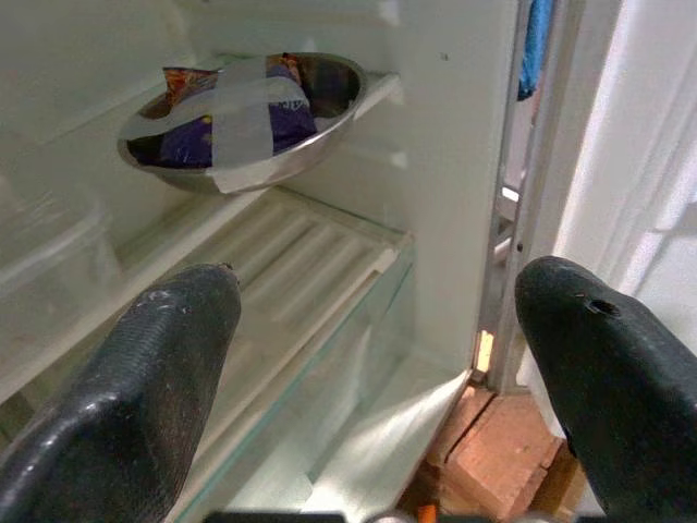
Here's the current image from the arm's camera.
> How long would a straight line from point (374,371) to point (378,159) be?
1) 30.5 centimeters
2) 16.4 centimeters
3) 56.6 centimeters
1
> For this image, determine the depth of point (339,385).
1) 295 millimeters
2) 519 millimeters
2
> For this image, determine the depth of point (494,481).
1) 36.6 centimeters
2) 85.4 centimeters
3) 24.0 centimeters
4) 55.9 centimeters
4
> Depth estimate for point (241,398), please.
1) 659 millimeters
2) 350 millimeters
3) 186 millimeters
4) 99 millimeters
2
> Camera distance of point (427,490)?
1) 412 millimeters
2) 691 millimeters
2
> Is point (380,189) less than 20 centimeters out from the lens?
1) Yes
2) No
2
